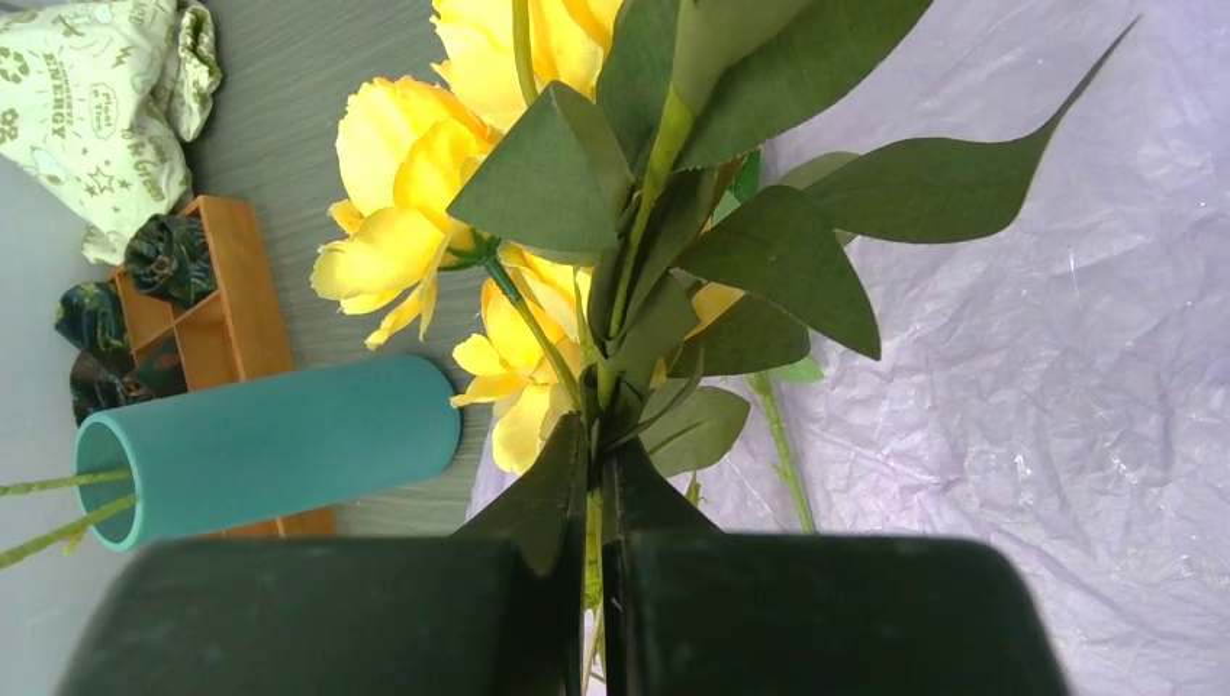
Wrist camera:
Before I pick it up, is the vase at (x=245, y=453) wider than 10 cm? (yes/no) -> No
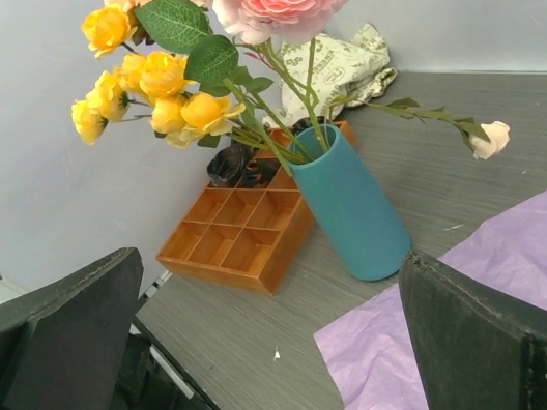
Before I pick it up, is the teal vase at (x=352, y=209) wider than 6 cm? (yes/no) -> Yes
